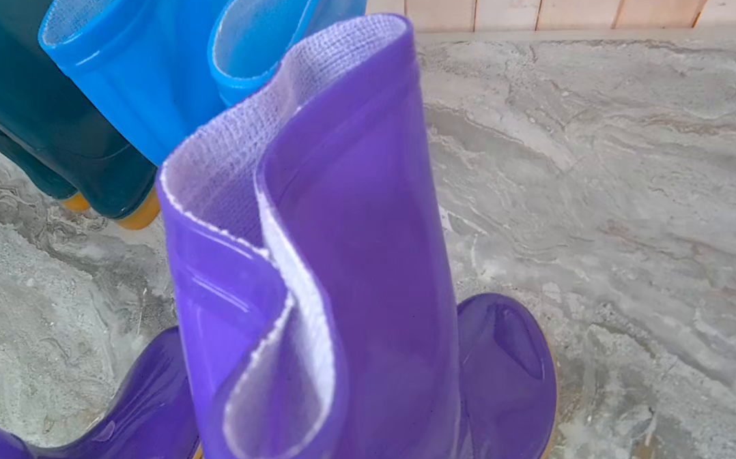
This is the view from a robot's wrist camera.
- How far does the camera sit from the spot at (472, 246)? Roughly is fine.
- It's 42 centimetres away.
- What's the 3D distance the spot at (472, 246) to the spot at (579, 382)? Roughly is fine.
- About 12 centimetres.
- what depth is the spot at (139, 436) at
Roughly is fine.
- 30 centimetres from the camera.
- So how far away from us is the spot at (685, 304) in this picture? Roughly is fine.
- The camera is 38 centimetres from the spot at (685, 304).
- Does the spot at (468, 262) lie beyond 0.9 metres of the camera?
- no
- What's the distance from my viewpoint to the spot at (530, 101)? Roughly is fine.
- It's 49 centimetres away.
